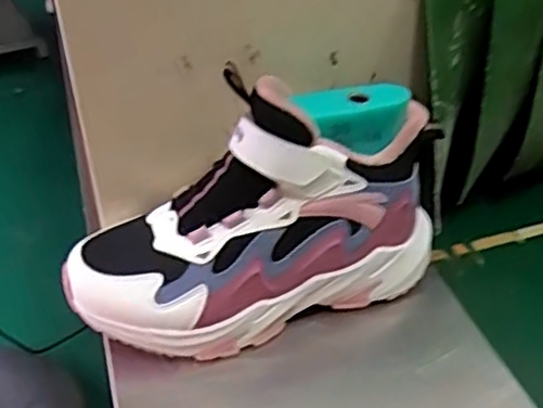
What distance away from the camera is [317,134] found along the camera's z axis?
399 millimetres

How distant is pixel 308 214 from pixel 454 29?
160 millimetres

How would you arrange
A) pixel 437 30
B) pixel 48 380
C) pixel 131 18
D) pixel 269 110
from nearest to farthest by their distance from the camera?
pixel 269 110, pixel 437 30, pixel 131 18, pixel 48 380

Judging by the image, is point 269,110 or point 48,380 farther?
point 48,380

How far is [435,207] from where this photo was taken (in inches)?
19.92

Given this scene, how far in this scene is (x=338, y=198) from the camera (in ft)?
1.391

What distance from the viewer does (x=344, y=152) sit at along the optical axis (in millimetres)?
417

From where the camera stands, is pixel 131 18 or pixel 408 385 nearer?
pixel 408 385

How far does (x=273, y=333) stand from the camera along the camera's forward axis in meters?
0.449

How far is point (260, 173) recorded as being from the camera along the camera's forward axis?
1.350ft

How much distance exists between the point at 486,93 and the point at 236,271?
8.80 inches

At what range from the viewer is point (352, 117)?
1.362 ft

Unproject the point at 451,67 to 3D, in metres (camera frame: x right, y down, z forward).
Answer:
(0.122, -0.093, 0.471)

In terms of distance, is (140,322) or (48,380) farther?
(48,380)

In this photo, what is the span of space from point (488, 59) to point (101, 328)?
1.034 ft

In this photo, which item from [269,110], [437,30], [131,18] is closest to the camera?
[269,110]

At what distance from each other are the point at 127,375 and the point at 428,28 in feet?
0.970

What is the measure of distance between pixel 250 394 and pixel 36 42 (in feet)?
7.018

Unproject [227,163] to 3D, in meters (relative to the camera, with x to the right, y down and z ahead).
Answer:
(-0.027, -0.025, 0.425)

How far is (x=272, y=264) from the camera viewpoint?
0.428 metres

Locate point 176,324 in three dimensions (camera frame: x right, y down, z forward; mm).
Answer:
(-58, 73, 420)

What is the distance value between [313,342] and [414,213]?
0.359 ft

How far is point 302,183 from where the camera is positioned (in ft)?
1.353
